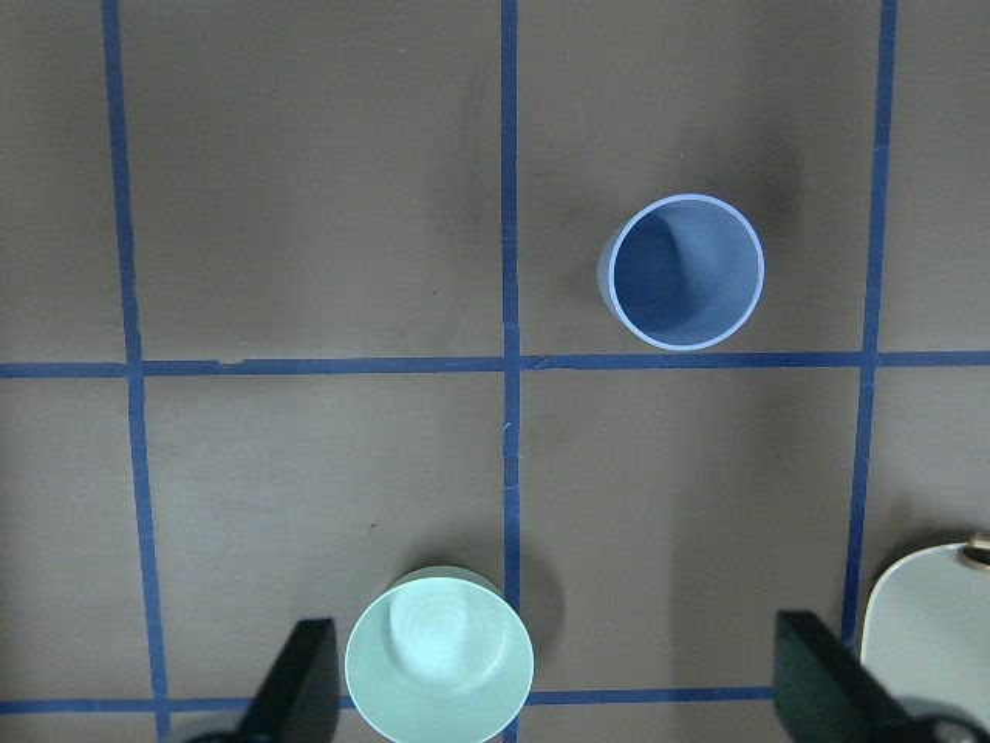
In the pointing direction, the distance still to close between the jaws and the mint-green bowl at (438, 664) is 31.9cm.
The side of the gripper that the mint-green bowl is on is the left.
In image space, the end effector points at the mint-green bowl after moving down.
